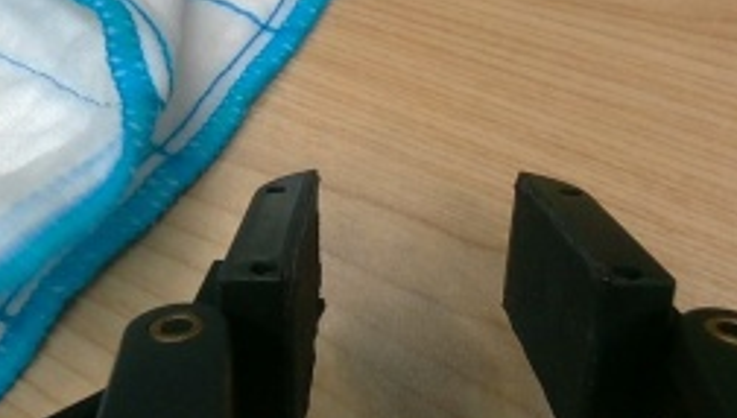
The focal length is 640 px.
Is the point at 83,171 at a shallower depth than the point at 609,36?
Answer:
yes
I need the actual distance from the point at 413,223 to the point at 609,36, not the on-screen one. [metres] A rough figure will do. Tell me briefly.
Answer:
roughly 0.08 m
From where the camera sits, does the point at 595,381 lie nearer than the point at 147,39?
Answer:
yes
What's the depth of the point at 413,223 in this frame in metres? A rough figure will do. Tell me briefly.
Answer:
Somewhere near 0.13 m.
How far is the point at 384,407 from me, looking through this camera in metres? A rough figure will do. Answer in a sentence.
Answer:
Its depth is about 0.11 m.
